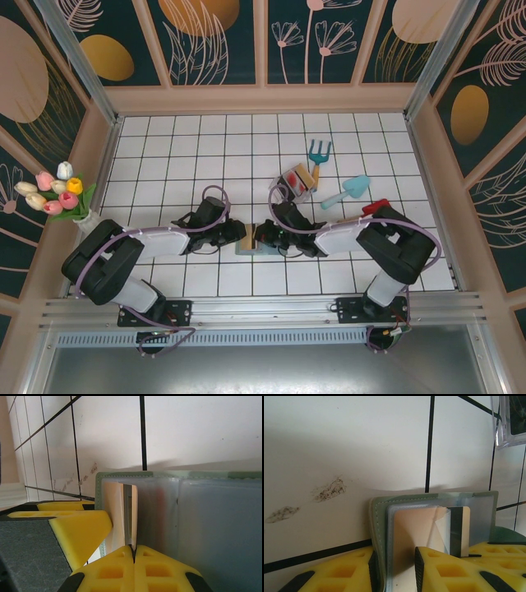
how do i move the hand so it points straight at the yellow-tan credit card at [421, 531], left/right and up/down
(Unit: m)
=> Right by 0.015 metres and up by 0.008 metres.
